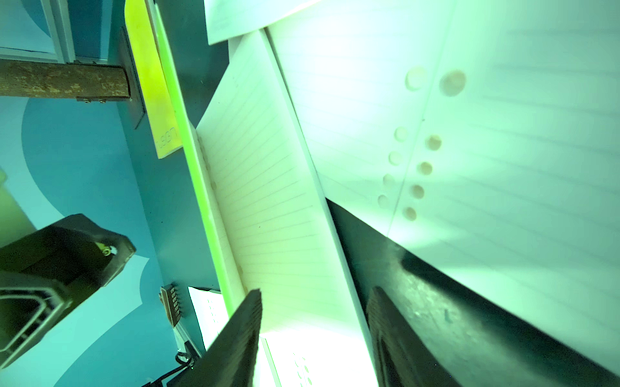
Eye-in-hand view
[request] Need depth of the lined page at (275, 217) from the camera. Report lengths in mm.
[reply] 159
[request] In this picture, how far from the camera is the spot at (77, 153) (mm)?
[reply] 593
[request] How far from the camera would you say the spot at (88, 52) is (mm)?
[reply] 541
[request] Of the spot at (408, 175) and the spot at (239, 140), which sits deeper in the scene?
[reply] spot at (239, 140)
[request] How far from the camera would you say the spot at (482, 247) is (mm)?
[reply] 77
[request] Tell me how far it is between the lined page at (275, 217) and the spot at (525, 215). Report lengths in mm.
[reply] 130
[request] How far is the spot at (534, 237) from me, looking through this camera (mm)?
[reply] 67
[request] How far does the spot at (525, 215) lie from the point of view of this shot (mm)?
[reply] 68
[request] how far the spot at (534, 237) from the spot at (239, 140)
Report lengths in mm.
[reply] 170
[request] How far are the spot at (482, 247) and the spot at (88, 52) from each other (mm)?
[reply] 838
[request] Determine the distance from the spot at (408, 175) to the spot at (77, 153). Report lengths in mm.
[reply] 846
